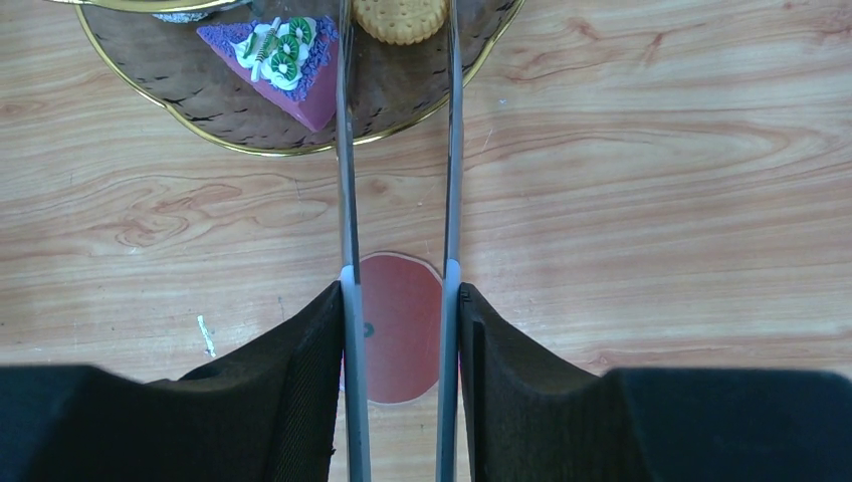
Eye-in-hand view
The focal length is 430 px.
With respect to the purple cake at column 279, row 54, the fingertips show up on the right side of the frame.
From the purple cake at column 279, row 54, the spot where the orange cookie at column 400, row 22 is lies, in the camera's frame, 55 mm right, 23 mm up and 17 mm forward.
